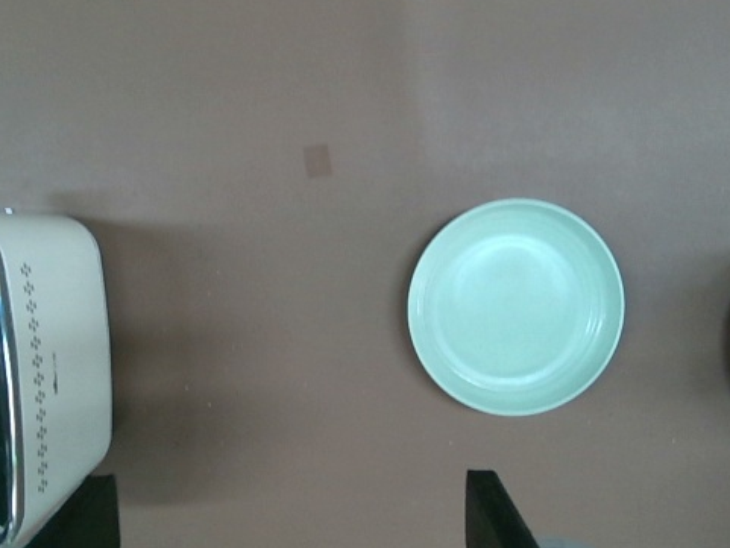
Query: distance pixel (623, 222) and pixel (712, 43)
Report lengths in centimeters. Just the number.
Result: 18.6
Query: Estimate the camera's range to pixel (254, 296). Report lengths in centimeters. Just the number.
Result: 55.9
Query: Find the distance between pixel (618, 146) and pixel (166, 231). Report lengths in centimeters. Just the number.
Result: 43.6
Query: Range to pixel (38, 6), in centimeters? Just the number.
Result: 52.9
